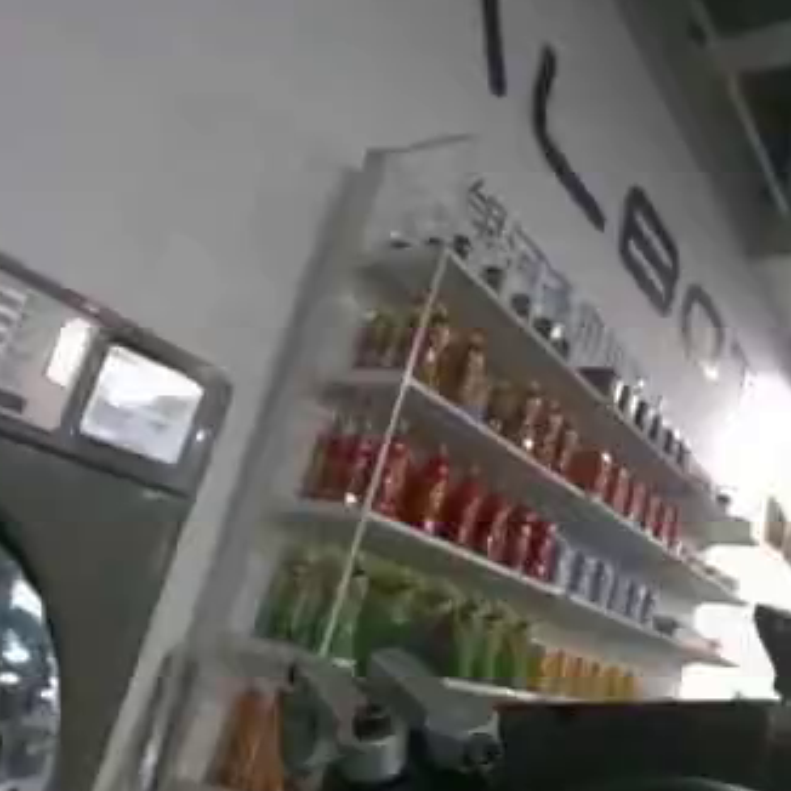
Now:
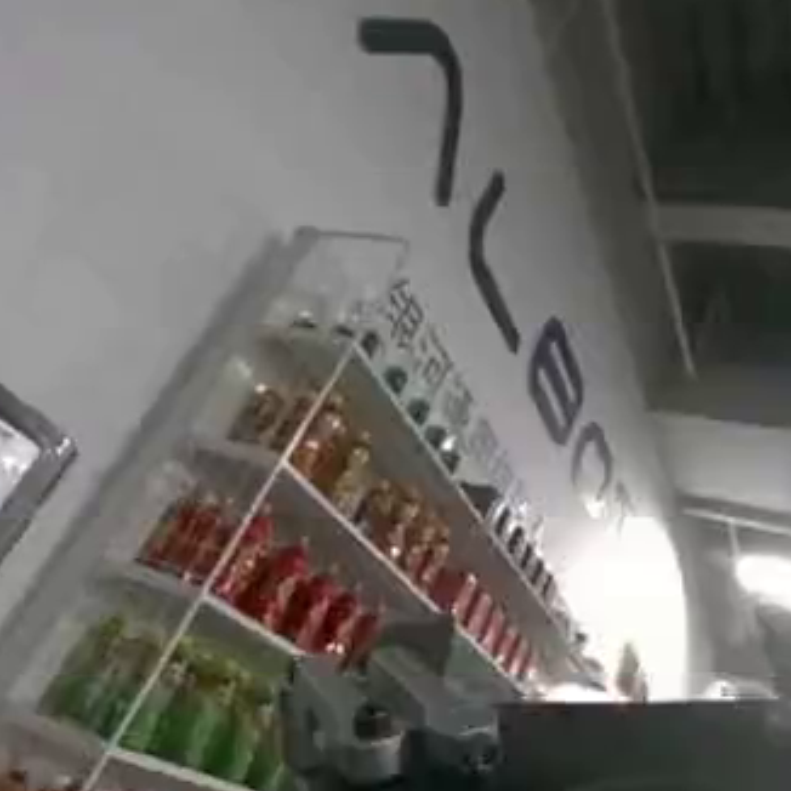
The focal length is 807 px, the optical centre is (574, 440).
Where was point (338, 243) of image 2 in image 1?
[409, 158]
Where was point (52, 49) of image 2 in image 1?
[103, 31]
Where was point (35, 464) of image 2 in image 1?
[201, 401]
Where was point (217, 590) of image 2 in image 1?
[377, 507]
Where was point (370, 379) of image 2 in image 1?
[469, 284]
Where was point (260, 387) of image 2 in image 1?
[370, 313]
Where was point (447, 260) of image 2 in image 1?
[517, 151]
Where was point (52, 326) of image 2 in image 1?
[175, 297]
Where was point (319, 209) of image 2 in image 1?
[382, 128]
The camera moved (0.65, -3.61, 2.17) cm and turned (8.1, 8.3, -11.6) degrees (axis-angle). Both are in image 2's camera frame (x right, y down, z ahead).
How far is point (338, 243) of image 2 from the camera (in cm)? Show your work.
In image 1: (409, 158)
Lens distortion: small
With the camera's turn undone = (409, 158) rotated by (-8.1, -8.3, 11.6) degrees = (342, 234)
Disparity in y = 234 - 243 = -9 px, too small to triangulate
Depth ≈ 226.7 cm
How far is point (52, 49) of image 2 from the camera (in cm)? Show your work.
In image 1: (103, 31)
Lens distortion: too large to triangulate
Depth ≈ 165.1 cm
